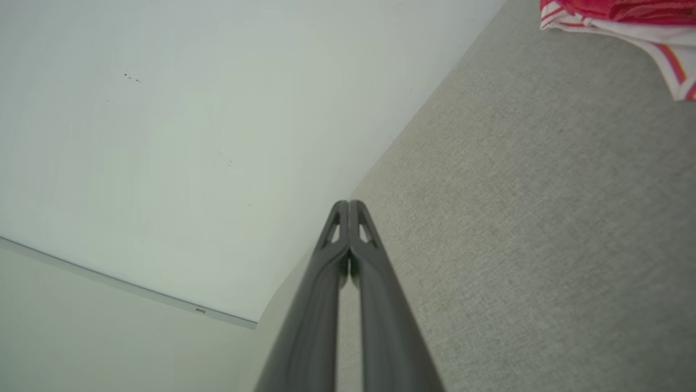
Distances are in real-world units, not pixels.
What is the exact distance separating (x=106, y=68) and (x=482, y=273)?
79.9 centimetres

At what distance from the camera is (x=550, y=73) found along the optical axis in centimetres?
20.8

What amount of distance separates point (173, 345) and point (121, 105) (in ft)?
2.730

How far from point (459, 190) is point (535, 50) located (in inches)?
5.68

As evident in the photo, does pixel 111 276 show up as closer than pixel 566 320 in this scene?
No

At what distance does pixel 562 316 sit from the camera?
5.33 inches

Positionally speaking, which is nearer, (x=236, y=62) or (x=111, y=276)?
(x=236, y=62)

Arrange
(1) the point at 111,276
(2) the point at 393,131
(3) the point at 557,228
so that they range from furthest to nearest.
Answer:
(1) the point at 111,276 > (2) the point at 393,131 > (3) the point at 557,228

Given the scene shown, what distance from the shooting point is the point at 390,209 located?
0.332 m

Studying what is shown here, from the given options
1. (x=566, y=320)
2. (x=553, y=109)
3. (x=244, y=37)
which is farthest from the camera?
(x=244, y=37)

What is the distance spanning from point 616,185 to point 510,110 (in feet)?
0.370

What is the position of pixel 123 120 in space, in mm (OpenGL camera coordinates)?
(-538, 174, -630)

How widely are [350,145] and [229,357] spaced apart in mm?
971

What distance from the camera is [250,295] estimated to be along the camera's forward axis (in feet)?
3.337

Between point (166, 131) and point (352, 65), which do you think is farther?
point (166, 131)

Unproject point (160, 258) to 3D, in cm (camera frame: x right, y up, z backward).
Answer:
(-64.8, -23.3, -91.4)

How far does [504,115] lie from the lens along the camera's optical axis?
0.231 m

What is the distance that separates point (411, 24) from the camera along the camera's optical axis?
0.498 m

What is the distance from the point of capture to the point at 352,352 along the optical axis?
0.274 metres

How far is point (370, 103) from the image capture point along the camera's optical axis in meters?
0.583

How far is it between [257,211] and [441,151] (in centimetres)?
60.7

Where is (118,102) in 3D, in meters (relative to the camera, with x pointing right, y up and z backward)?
(-0.533, 0.211, -0.606)

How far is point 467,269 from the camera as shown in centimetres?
19.5
